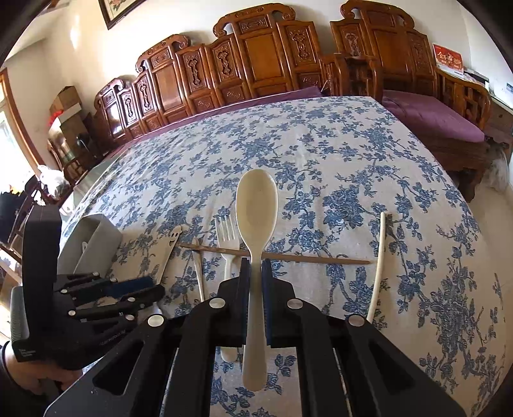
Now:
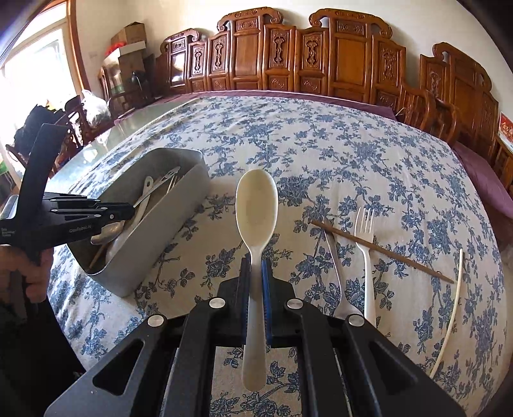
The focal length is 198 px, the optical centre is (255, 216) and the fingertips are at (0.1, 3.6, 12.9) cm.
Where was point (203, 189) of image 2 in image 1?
[112, 242]
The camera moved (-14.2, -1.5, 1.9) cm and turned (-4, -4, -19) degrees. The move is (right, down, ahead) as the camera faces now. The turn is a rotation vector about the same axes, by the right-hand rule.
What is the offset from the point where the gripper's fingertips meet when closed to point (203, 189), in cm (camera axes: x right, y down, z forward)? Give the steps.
Same point in image 1: (112, 242)
Lens distortion: too large to triangulate
Depth by eye ≈ 25.6 cm
Right of the camera ≈ -7.0 cm
Down from the camera ≈ -3.6 cm
Offset = (right, down, depth) - fingertips = (-7.0, -3.6, 25.6) - (0.1, 3.6, 12.9) = (-7.1, -7.2, 12.7) cm
Between the fingers? no
